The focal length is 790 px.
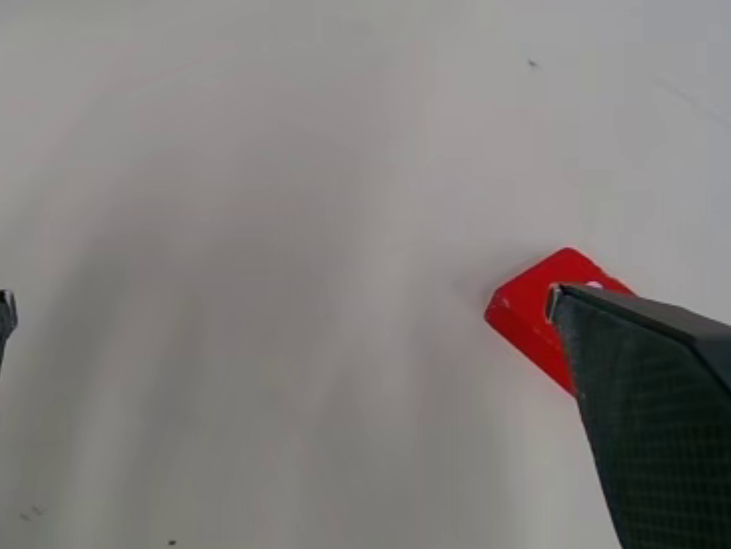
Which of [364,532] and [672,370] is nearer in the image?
[672,370]

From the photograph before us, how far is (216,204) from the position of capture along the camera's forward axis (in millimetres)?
205

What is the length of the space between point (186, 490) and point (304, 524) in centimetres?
2.3

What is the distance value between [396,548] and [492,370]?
2.08 inches

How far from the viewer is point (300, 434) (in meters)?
0.161

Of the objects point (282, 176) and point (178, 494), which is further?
point (282, 176)

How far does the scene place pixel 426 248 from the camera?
211 millimetres

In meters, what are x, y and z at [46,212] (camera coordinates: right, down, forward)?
(-0.080, -0.016, 0.190)

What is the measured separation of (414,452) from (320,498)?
23 mm

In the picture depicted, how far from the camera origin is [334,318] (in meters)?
0.186

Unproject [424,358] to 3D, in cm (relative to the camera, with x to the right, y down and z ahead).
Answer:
(1.3, 1.9, 18.4)

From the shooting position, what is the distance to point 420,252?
20.9 cm

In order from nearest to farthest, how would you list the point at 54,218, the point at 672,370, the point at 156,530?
the point at 672,370, the point at 156,530, the point at 54,218

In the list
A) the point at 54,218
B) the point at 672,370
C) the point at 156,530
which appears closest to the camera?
the point at 672,370

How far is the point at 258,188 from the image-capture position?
21.3 centimetres

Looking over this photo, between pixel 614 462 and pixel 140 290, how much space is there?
0.119 m

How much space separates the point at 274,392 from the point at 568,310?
79 millimetres

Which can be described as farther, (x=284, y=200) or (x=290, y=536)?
(x=284, y=200)

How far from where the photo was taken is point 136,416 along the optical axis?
0.156m

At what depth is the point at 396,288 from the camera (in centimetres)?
19.8

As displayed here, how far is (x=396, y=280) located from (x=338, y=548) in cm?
7.4

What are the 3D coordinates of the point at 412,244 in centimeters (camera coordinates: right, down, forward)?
(1.2, -0.8, 21.0)

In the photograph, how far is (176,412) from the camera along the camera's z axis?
15.8 cm
